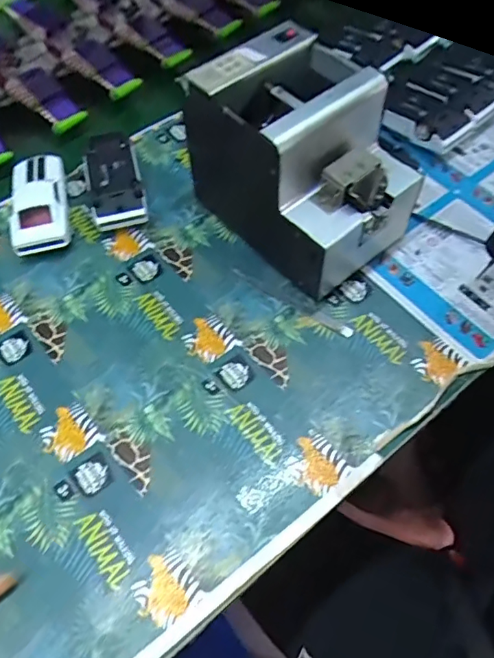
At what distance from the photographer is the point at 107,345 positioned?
0.46 metres

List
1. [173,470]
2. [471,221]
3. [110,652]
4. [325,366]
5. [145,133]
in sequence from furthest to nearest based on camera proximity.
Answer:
[145,133], [471,221], [325,366], [173,470], [110,652]

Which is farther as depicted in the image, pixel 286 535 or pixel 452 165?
pixel 452 165

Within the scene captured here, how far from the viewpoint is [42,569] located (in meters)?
0.37

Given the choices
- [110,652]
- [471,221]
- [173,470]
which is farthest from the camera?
[471,221]

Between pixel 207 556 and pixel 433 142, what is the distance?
0.46 metres

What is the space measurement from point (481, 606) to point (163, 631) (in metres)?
0.33

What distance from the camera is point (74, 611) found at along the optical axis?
0.35m

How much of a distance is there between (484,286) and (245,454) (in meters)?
0.27

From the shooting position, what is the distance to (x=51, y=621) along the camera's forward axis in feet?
1.15

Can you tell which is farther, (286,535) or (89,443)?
(89,443)

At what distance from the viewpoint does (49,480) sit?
399 mm

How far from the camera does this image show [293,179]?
432 mm

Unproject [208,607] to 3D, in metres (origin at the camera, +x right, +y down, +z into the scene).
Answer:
(-0.026, 0.192, 0.350)

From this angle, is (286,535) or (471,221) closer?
(286,535)

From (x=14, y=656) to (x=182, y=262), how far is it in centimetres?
34.3

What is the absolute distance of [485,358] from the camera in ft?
1.42

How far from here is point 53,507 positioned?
388 millimetres

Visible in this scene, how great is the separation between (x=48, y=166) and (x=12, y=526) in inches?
14.31

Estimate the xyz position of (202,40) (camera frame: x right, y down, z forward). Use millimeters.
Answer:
(-63, -409, 720)

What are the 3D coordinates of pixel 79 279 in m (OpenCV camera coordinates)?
(-0.164, -0.048, 0.501)

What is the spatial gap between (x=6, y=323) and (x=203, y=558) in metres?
0.28

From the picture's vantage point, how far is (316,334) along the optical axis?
46.0 centimetres
